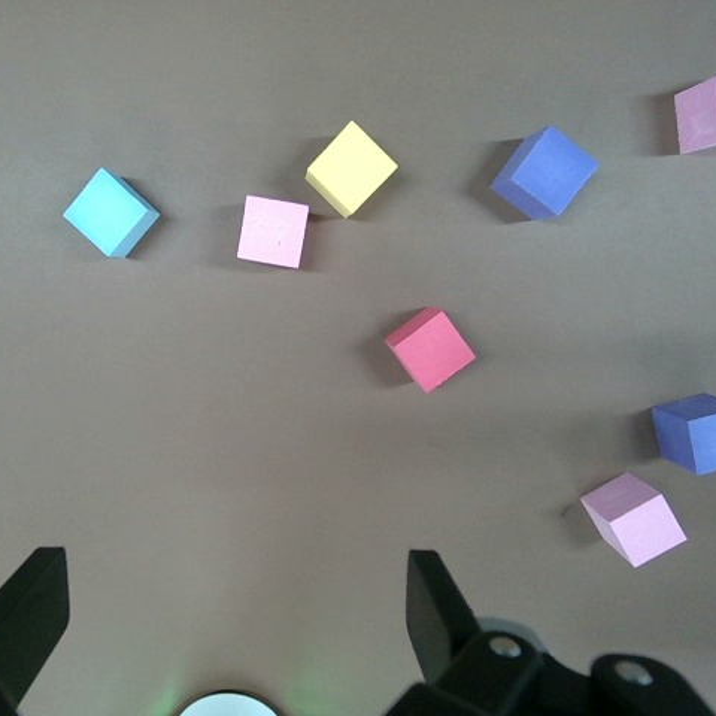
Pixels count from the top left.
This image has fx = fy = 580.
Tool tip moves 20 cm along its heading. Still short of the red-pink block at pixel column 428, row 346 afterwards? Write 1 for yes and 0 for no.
1
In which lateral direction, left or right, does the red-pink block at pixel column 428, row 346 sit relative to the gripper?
Right
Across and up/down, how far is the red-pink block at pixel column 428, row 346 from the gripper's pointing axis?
16.3 cm to the right and 4.4 cm up
